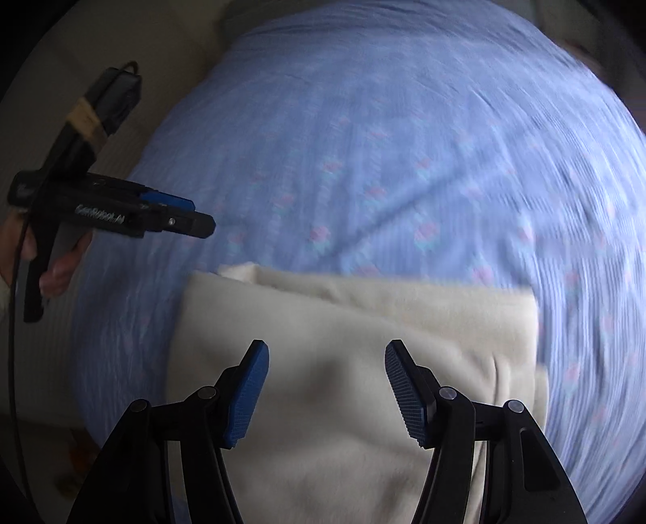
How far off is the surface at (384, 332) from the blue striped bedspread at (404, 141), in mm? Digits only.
224
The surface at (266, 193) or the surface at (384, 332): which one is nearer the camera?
surface at (384, 332)
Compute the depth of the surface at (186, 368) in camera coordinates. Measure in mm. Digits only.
188
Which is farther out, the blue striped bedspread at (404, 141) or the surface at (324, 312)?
blue striped bedspread at (404, 141)
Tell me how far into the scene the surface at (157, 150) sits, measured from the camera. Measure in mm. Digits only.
563
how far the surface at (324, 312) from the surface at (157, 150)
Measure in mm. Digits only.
775
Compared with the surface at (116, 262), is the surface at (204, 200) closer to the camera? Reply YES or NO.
YES.
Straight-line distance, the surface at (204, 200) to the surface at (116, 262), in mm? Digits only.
313
